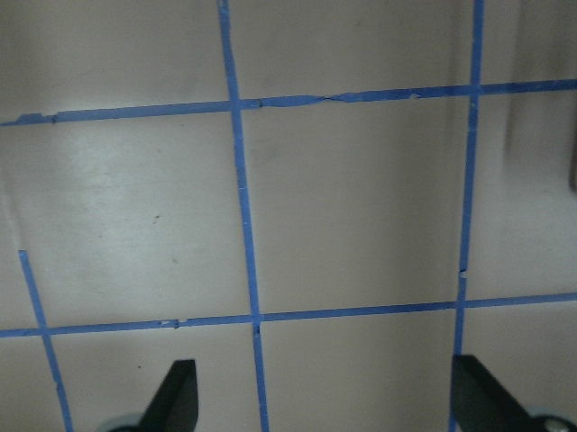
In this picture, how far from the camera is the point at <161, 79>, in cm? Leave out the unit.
40.4

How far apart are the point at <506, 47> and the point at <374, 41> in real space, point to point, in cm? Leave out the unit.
12.8

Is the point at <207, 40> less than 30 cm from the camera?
No.

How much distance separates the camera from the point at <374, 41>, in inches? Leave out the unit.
15.7

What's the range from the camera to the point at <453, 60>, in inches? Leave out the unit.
15.9

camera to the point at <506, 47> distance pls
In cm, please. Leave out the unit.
40.2

